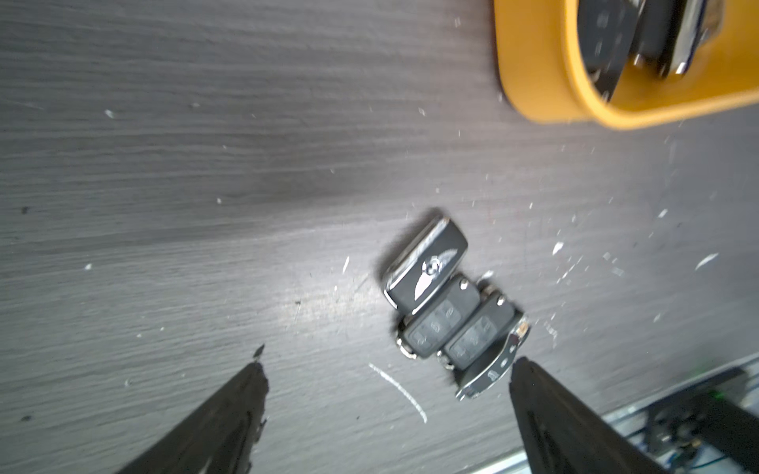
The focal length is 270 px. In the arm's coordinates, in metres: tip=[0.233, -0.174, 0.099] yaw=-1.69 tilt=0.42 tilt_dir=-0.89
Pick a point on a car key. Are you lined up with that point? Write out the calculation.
Car key: at (425, 331)
Where the gripper would land: (346, 287)
Offset right in the image ~ 0.051 m
Offset up in the image ~ -0.030 m
Image right, in the arm's axes = (cos(yaw), sin(yaw)) = (cos(-1.69), sin(-1.69)) = (-0.119, -0.993)
Image up, in the arm's axes = (-sin(yaw), cos(yaw)) = (0.993, -0.119)
Move = offset right * image right + offset up * image up = 0.051 * (-0.119, -0.993) + (-0.030) * (0.993, -0.119) = (-0.036, -0.047) m
New position = tip + move = (0.233, -0.174) + (-0.036, -0.047) = (0.197, -0.221) m
Distance to move = sqrt((-0.036)**2 + (-0.047)**2) = 0.059 m
Lined up (within 0.02 m)? 0.059 >= 0.02, so no
